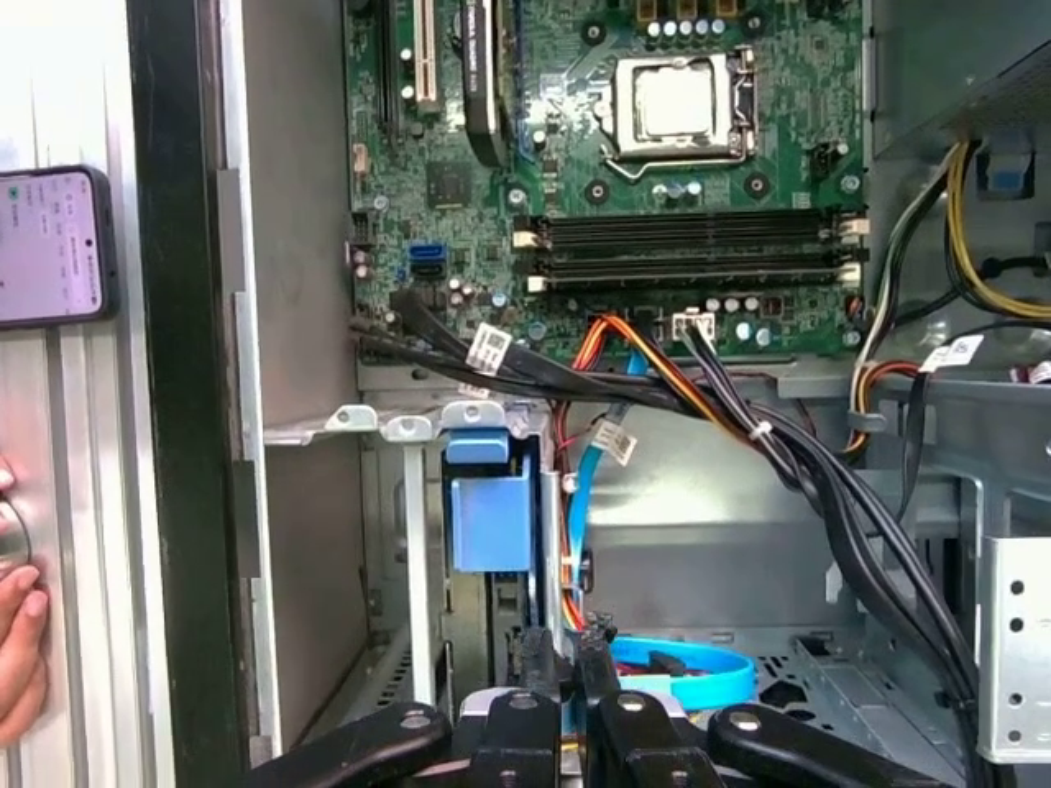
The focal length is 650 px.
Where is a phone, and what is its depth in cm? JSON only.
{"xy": [50, 245], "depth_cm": 33.1}
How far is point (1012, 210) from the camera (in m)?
0.308
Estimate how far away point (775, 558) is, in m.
0.333
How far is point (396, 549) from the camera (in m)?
0.339
